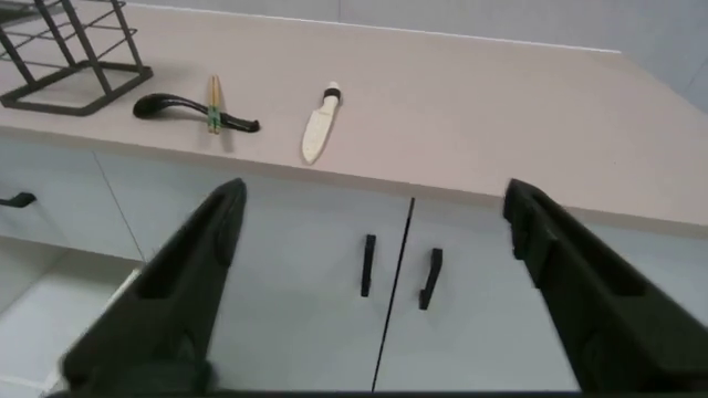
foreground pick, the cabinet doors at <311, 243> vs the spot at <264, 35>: The cabinet doors at <311, 243>.
